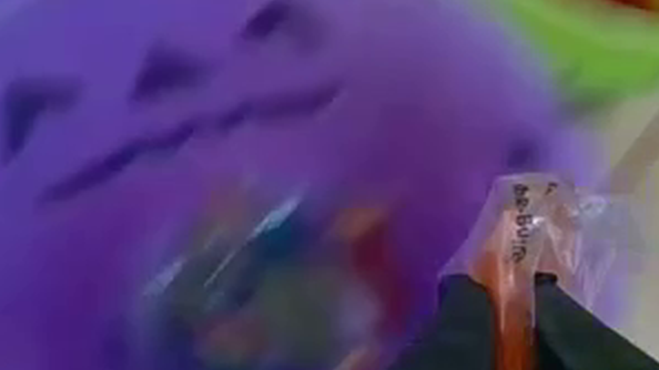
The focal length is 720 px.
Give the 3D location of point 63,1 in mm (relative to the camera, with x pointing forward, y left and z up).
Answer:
(191, 65, 46)

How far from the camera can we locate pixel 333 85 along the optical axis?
24.4cm

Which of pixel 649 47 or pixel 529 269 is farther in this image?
pixel 649 47

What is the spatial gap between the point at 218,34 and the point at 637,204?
0.635 ft

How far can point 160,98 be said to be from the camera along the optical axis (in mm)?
246

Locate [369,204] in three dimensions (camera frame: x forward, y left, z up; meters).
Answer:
(0.279, -0.016, -0.008)

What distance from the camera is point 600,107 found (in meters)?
0.31

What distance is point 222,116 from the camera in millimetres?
268

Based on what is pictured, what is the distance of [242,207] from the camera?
11.30 inches

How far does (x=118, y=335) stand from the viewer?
27.4 cm

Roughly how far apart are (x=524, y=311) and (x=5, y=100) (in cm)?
16.0

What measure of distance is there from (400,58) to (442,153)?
36 mm

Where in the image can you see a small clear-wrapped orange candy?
[526, 231]

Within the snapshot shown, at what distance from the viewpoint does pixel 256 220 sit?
286mm

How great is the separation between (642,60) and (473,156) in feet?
0.20

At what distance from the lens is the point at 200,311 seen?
0.28 m

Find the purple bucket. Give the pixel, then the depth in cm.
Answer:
[58, 224], 24.8 cm

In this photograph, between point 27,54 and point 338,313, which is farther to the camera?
point 338,313
